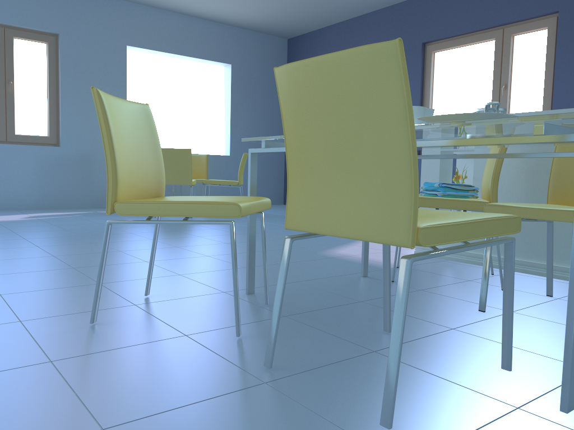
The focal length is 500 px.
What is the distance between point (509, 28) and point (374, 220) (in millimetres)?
4709

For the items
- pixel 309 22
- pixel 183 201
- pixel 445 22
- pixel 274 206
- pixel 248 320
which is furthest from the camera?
pixel 274 206

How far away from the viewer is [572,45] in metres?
4.33

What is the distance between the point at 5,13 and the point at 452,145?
18.4 ft

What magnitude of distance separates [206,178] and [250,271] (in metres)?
4.67

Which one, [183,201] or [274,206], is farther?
[274,206]

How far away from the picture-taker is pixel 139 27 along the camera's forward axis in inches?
240

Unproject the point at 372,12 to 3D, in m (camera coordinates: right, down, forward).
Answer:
(1.06, -2.51, 6.14)

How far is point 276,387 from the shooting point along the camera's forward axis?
1.08 m

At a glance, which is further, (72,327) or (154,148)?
(154,148)

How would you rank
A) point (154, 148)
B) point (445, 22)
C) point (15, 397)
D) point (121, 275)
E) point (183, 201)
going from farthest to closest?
point (445, 22) > point (121, 275) > point (154, 148) > point (183, 201) > point (15, 397)

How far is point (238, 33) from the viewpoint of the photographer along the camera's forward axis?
22.8 ft

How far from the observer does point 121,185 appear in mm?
1474

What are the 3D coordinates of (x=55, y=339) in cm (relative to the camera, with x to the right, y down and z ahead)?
(-63, 34, 134)

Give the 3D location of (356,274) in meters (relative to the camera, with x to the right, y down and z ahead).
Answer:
(0.33, 0.28, 2.35)

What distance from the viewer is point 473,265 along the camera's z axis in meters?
2.68

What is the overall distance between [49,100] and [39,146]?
1.76 feet

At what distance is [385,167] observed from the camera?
3.05 ft

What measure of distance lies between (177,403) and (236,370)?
0.20 meters

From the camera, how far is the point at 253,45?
712 cm

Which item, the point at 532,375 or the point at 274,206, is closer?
the point at 532,375

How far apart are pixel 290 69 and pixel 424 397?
29.4 inches

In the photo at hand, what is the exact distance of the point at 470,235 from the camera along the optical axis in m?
1.03
